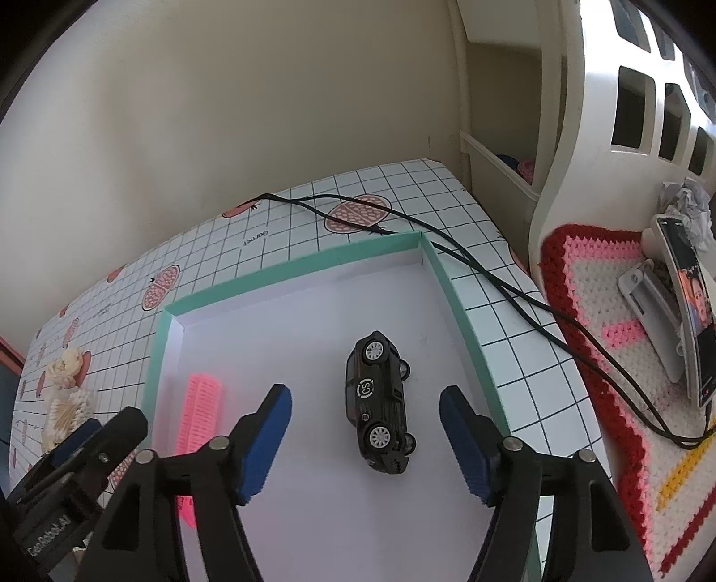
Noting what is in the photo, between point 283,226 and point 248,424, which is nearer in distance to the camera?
point 248,424

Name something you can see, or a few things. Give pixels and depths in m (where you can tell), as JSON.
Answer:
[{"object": "pink ribbed clip", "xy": [199, 414], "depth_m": 0.147}, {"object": "crochet mat", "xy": [622, 340]}, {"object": "phone", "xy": [692, 314]}, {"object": "black toy car", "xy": [378, 399], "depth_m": 0.125}, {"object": "black cable", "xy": [457, 256]}]

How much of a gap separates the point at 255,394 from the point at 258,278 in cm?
8.7

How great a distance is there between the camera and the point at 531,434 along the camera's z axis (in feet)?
0.41

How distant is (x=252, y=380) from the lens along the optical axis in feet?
0.58

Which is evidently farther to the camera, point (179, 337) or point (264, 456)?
point (179, 337)

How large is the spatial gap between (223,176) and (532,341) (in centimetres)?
46.7

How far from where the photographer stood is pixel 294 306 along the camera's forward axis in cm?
20.6

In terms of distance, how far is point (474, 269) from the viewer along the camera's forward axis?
0.653ft

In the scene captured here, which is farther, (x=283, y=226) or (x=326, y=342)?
(x=283, y=226)

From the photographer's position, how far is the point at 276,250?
0.847 ft

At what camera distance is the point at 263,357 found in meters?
0.19

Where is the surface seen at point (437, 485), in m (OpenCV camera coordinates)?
(0.040, 0.089, 0.122)

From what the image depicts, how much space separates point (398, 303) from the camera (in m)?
0.19

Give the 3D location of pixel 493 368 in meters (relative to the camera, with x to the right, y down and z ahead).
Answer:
(0.081, 0.033, 0.154)

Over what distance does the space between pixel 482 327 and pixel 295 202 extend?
9.59 inches

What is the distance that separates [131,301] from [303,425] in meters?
0.32

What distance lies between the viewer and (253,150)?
34.4cm
